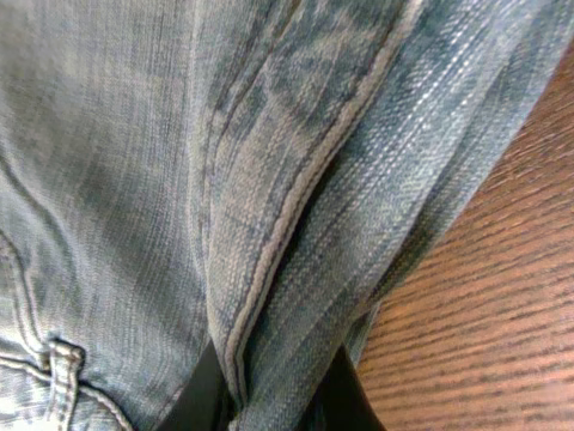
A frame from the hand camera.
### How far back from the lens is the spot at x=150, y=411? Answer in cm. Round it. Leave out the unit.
14

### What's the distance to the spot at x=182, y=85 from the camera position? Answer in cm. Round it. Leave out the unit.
12

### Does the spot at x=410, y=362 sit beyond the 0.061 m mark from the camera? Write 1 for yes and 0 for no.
1

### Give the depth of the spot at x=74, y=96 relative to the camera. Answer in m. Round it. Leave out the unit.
0.14

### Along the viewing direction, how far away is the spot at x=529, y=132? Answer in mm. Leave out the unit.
103

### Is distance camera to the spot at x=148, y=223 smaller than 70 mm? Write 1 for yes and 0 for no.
0

